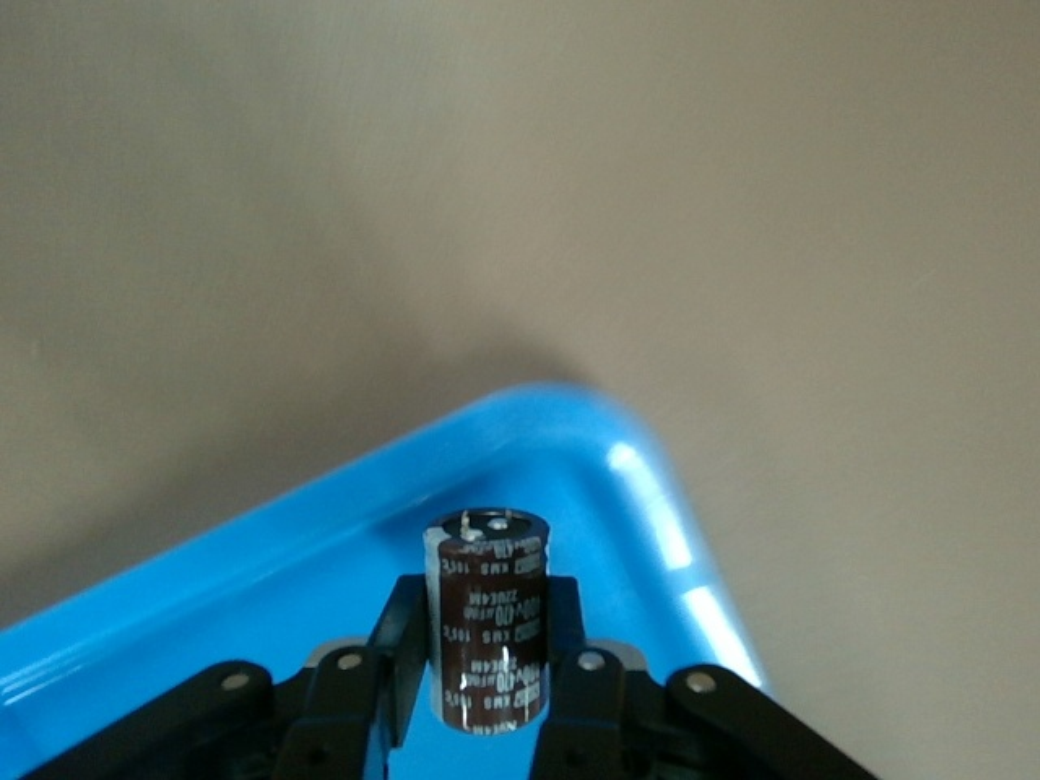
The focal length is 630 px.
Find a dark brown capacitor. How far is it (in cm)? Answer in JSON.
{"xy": [485, 616], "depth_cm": 13.9}
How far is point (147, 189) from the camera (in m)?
0.179
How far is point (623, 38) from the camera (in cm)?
18.1
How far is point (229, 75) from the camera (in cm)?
17.6
